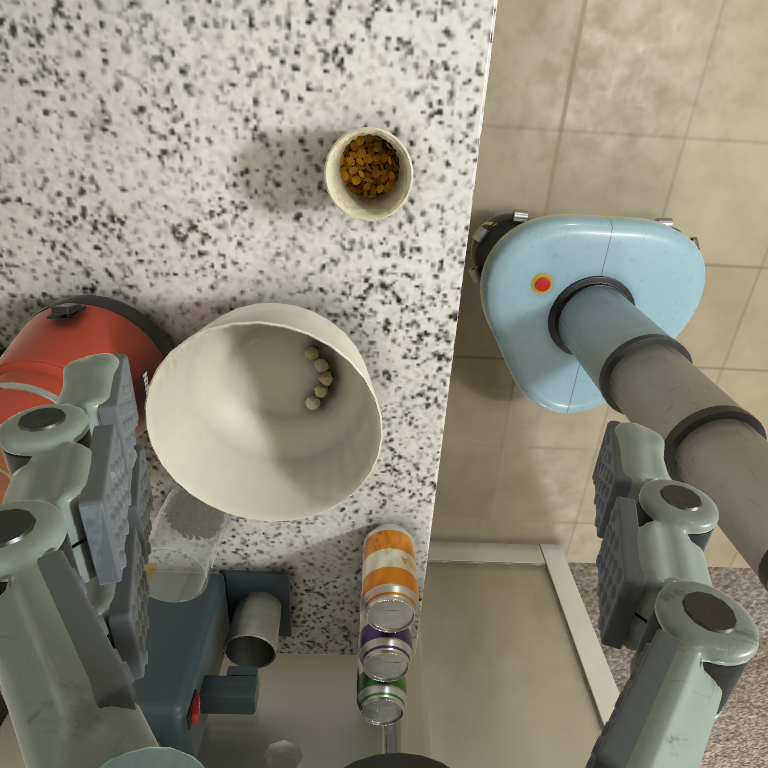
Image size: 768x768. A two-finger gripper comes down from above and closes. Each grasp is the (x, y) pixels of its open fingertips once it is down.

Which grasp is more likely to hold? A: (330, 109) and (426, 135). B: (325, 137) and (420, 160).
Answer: B

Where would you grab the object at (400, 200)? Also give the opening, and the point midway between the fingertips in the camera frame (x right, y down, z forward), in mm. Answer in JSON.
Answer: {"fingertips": [[320, 159], [418, 170]], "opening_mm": 90, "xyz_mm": [-13, -200, 510]}

